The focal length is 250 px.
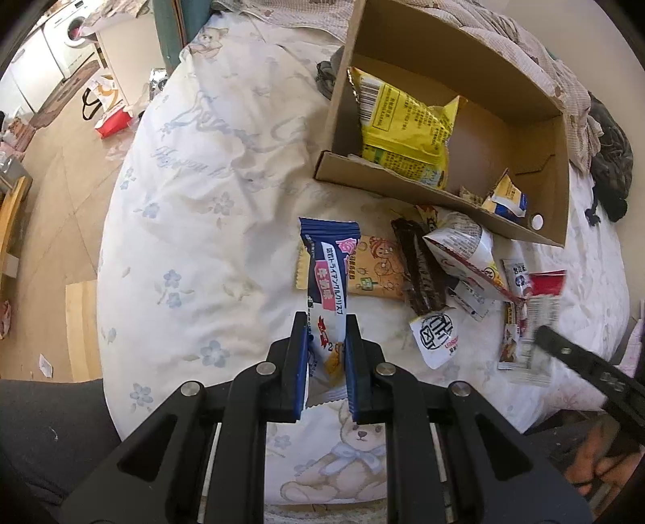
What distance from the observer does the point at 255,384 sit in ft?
0.228

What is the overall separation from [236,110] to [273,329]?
0.798 feet

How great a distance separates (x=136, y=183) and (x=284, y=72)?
9.72 inches

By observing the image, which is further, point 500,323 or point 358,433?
point 500,323

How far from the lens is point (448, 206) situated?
18.8 cm

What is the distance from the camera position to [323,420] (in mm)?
166

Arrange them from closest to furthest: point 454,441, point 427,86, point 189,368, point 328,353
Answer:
point 454,441, point 328,353, point 189,368, point 427,86

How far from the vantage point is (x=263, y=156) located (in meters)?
0.227

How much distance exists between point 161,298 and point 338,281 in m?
0.157

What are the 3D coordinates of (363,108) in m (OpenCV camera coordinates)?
(0.027, -0.103, 0.146)

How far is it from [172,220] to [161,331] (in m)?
0.098

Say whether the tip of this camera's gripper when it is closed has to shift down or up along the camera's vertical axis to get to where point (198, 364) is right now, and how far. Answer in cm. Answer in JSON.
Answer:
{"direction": "down", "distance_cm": 4.8}

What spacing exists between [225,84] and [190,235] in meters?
0.219

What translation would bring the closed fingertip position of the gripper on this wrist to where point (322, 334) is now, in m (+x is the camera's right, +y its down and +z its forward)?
(-0.001, -0.003, -0.028)

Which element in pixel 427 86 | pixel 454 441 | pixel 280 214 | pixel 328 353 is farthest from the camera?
pixel 427 86

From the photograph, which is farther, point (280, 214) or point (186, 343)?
point (280, 214)

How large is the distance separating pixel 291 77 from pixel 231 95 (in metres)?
0.088

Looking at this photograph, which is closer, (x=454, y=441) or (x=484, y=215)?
(x=454, y=441)

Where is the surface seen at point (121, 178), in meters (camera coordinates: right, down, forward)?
(-0.231, -0.092, 0.202)

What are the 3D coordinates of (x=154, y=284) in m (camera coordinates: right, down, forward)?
(-0.143, 0.022, 0.173)

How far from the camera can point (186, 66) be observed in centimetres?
25.5

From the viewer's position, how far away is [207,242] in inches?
7.55

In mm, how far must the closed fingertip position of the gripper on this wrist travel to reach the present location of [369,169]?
102

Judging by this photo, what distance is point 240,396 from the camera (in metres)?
0.063

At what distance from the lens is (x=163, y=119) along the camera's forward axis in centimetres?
22.6

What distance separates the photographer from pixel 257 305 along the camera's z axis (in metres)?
0.186

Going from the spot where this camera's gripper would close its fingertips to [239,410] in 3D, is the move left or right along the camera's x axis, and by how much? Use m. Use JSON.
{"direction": "left", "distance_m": 0.024}
